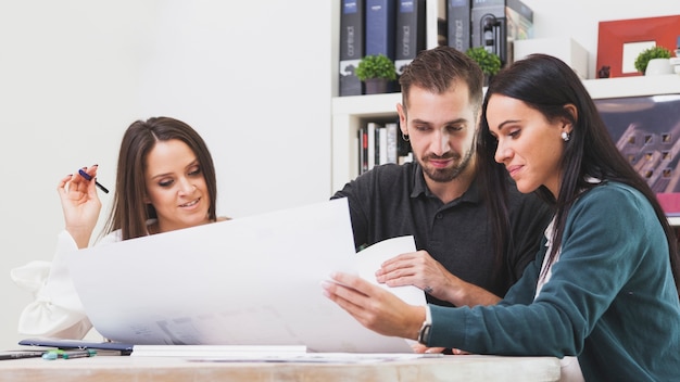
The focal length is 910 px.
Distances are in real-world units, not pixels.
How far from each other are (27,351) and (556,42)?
2.06 meters

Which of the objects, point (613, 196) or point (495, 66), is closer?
point (613, 196)

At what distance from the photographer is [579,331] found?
3.97 ft

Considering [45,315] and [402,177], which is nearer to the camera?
[45,315]

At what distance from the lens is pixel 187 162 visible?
209cm

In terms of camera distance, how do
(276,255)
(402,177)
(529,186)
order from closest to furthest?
1. (276,255)
2. (529,186)
3. (402,177)

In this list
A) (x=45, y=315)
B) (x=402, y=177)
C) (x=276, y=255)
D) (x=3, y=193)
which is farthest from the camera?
(x=3, y=193)

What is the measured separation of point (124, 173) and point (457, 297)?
85cm

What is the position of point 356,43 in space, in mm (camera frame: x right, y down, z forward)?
(57, -503, 3104)

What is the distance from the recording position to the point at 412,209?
2.09 metres

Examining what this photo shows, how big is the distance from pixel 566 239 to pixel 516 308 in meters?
0.17

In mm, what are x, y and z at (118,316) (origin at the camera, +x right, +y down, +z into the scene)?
(-342, 194, 1408)

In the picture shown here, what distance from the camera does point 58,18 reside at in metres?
3.09

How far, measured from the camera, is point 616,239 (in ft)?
4.16

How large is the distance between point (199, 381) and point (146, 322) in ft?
1.39

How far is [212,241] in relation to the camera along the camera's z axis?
126cm

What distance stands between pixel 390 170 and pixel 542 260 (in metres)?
0.69

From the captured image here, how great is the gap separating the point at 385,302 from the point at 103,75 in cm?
240

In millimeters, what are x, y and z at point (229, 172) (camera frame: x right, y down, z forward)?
(-389, -67, 3203)

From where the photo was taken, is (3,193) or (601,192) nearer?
(601,192)

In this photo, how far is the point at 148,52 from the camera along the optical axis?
3420 mm

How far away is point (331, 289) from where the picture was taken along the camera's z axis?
3.81 ft

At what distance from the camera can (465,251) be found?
6.57 feet
